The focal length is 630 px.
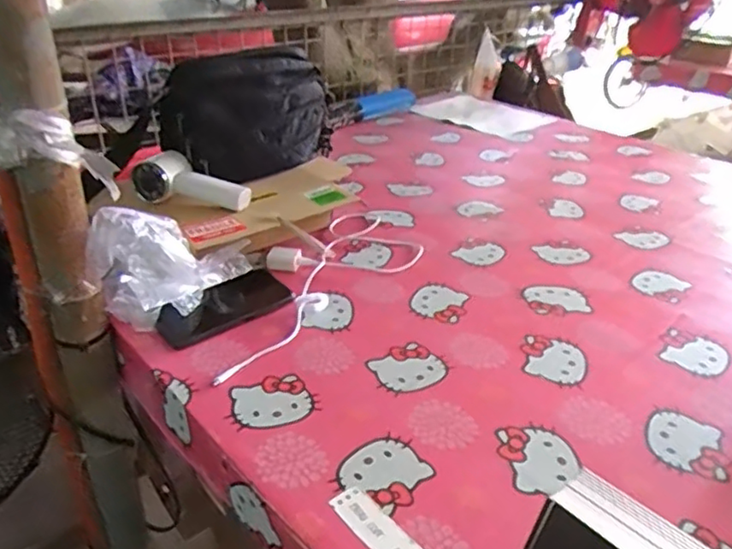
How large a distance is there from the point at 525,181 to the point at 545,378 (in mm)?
595

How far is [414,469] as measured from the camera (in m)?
0.563

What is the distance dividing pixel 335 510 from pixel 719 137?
2195 mm

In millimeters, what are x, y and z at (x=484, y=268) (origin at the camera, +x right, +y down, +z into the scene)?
(169, -9, 893)

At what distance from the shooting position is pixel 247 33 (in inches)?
54.93

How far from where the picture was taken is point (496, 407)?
0.634 m

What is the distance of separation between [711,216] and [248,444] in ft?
2.876

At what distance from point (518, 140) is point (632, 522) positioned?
3.888 feet

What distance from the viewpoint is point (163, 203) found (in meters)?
0.868

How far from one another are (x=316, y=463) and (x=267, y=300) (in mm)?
302

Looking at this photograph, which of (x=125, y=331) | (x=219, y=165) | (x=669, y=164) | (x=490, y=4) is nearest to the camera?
(x=125, y=331)

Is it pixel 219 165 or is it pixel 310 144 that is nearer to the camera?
pixel 219 165

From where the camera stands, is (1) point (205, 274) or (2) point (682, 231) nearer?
(1) point (205, 274)

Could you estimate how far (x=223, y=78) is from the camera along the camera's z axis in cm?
85.8

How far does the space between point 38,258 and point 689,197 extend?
3.435ft

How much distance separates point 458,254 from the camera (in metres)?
0.920

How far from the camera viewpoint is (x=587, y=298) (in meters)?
0.823

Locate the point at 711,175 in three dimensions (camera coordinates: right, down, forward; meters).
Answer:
(0.674, -0.193, 1.228)

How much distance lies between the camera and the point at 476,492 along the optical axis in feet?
1.772

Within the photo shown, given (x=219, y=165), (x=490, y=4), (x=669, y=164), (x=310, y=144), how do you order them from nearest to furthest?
1. (x=219, y=165)
2. (x=310, y=144)
3. (x=669, y=164)
4. (x=490, y=4)

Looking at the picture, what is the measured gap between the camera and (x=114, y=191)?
0.677 meters

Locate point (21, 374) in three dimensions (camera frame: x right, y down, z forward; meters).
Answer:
(-0.646, 0.187, 1.168)

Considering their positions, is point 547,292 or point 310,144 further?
point 310,144
